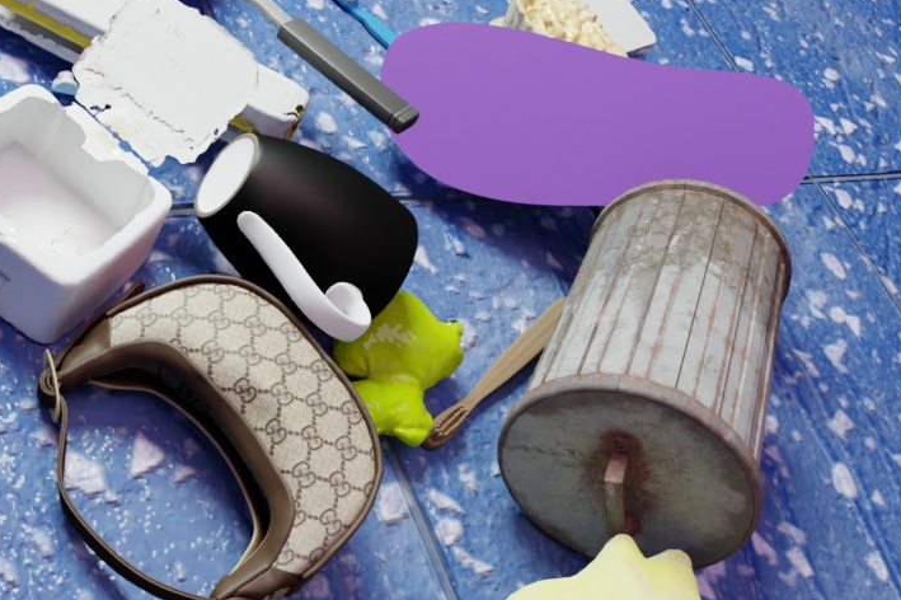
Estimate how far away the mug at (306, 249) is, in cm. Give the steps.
Edges: (214, 160), (399, 290)
True size across the line of sight ≈ 11.7 cm
Size in the image = √((399 - 214)² + (290 - 160)²) = 226 px
Focal length ≈ 1170 px
Distance = focal length × true size / size in the image = 1170 × 11.7 / 226 = 60.6 cm
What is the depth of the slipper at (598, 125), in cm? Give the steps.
Edges: (382, 79), (811, 161)
True size across the line of sight ≈ 28.5 cm
Size in the image = √((811 - 382)² + (161 - 79)²) = 437 px
Distance = focal length × true size / size in the image = 1170 × 28.5 / 437 = 76.3 cm
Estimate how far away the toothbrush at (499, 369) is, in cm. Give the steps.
Edges: (422, 445), (565, 304)
True size across the line of sight ≈ 11.7 cm
Size in the image = √((565 - 422)² + (445 - 304)²) = 201 px
Distance = focal length × true size / size in the image = 1170 × 11.7 / 201 = 68.1 cm
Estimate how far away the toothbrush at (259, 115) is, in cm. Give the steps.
Edges: (55, 93), (303, 89)
True size across the line of sight ≈ 14.9 cm
Size in the image = √((303 - 55)² + (93 - 89)²) = 248 px
Distance = focal length × true size / size in the image = 1170 × 14.9 / 248 = 70.3 cm
